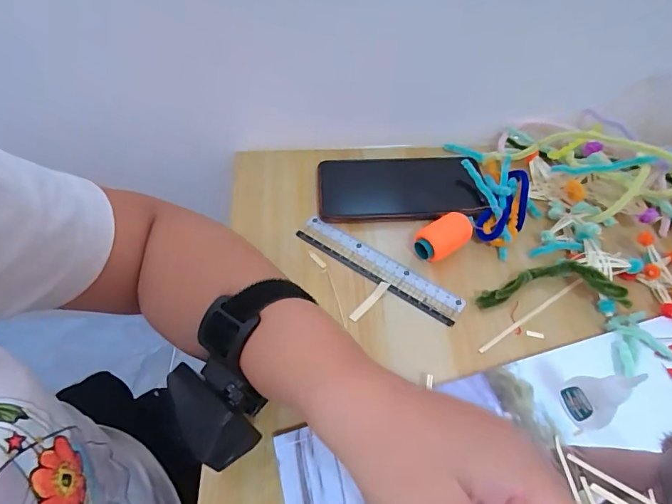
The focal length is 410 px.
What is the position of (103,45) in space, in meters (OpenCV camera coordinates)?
(-0.224, -0.200, 0.399)

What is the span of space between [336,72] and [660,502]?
385 mm

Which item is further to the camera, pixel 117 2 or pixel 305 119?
pixel 305 119

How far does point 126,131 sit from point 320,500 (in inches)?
17.84

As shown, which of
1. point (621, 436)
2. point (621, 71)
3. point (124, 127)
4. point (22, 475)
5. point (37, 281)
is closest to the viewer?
point (22, 475)

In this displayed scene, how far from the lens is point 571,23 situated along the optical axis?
13.31 inches

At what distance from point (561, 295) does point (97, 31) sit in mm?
483

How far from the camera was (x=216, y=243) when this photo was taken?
28.5 cm

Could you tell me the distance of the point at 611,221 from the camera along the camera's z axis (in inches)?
14.90

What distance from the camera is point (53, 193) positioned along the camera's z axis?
9.42 inches

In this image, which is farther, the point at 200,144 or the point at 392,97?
the point at 200,144

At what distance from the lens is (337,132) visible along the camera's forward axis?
0.459m

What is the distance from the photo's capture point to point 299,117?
17.20 inches

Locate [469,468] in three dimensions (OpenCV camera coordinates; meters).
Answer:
(0.051, 0.083, 0.153)

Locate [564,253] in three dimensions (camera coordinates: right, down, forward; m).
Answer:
(0.206, 0.001, 0.358)

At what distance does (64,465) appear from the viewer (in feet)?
0.703

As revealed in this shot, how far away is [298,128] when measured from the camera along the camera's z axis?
45.5 centimetres

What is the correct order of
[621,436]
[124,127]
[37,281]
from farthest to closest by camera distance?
[124,127] > [621,436] > [37,281]

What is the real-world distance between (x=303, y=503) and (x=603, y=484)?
19.0 centimetres

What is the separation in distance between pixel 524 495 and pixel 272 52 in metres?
0.336

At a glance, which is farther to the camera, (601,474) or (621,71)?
(621,71)

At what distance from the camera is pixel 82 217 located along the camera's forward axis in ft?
0.811

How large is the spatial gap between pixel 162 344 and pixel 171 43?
0.884 meters
